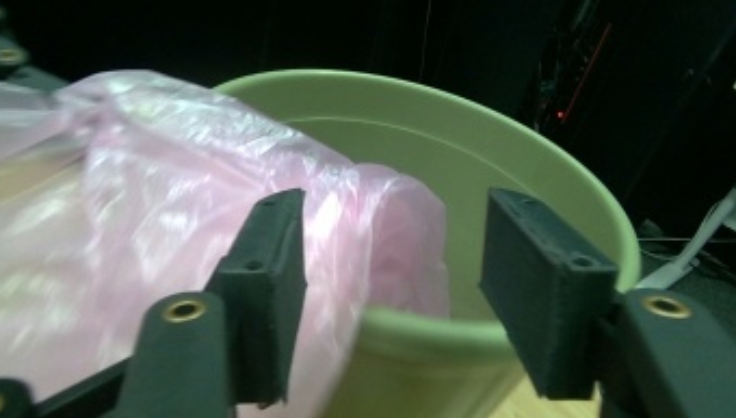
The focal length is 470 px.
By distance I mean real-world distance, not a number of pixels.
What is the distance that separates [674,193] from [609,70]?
52.9 cm

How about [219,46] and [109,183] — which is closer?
[109,183]

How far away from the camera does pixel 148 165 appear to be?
0.138m

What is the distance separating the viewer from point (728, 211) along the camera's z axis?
5.212ft

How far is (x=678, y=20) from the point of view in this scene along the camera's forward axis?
4.755 feet

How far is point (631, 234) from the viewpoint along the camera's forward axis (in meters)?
0.213

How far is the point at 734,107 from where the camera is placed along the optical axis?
1508mm

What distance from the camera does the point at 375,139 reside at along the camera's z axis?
12.69 inches

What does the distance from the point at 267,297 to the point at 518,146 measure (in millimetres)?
251

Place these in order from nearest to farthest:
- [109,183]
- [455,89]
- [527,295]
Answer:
[527,295] < [109,183] < [455,89]

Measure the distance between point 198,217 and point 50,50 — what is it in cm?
123.3

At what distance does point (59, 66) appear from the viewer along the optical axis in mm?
1100

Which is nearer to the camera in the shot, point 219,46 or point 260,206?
point 260,206

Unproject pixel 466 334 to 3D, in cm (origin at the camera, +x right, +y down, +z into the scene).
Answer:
(3.0, 3.8, 14.5)

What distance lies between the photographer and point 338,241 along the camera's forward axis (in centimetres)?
13.8

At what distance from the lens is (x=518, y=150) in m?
0.292

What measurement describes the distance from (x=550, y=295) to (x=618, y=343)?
0.037 feet

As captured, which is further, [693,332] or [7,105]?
[7,105]

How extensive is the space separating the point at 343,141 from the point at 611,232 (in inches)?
6.73

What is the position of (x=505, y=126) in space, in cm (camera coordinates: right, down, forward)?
(8.6, -5.2, 29.5)

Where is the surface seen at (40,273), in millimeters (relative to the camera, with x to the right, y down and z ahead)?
(-79, 16, 111)

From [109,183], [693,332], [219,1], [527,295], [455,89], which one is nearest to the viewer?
[693,332]

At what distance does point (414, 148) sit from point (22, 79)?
0.743ft
